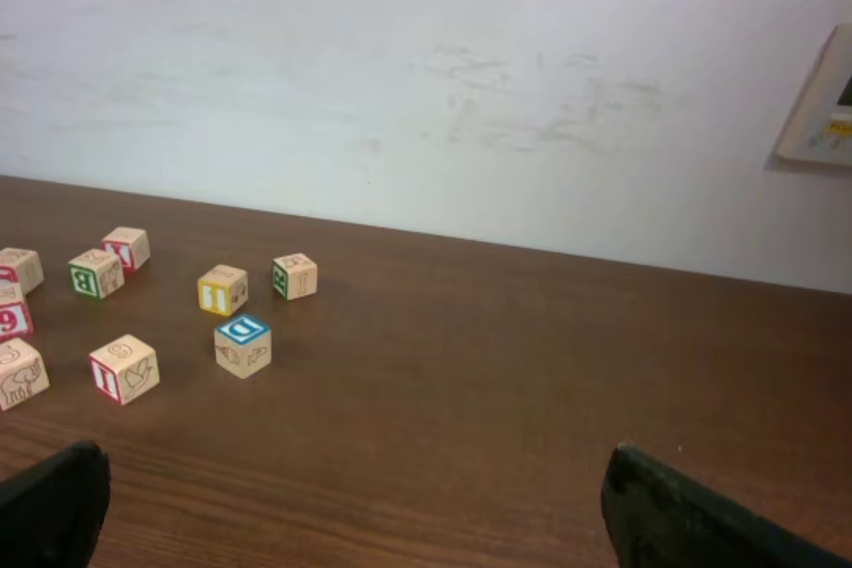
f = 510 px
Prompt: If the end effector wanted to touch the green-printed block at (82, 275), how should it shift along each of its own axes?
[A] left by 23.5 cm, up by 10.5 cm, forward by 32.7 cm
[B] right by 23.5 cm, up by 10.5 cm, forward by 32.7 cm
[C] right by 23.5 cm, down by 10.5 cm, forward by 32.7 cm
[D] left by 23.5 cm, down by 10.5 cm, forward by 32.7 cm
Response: D

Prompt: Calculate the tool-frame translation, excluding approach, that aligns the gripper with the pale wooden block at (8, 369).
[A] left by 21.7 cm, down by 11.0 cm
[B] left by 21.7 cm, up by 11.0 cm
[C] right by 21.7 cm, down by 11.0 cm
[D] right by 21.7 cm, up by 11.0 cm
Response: A

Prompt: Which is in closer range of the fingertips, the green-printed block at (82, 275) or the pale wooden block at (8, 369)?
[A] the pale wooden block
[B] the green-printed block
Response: A

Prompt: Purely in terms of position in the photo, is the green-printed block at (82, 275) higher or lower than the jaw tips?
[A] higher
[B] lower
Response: A

